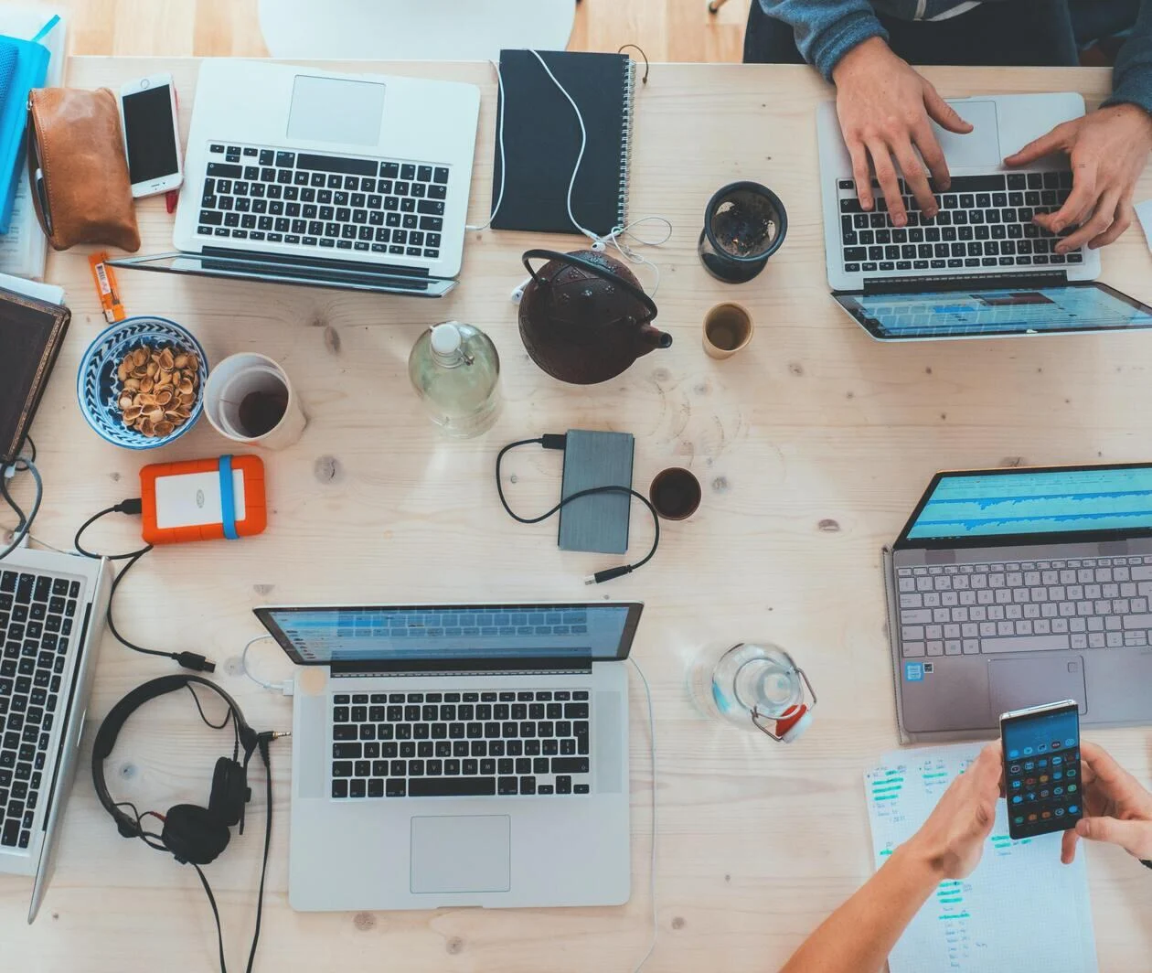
The span of the black headphone @ (x=182, y=819) from edge to edge is 17 cm.
The real-world width of the open laptop @ (x=459, y=754) is close to 35 cm.
Relative to the camera, the black usb cable @ (x=131, y=561) sits at a depth of 114 cm.
Looking through the camera, the silver laptop keyboard @ (x=461, y=743) is about 110 cm away.
From where the picture was taken, the brown leather pencil case is about 112 cm away.
The real-world length of the brown leather pencil case comes to approximately 17 cm.
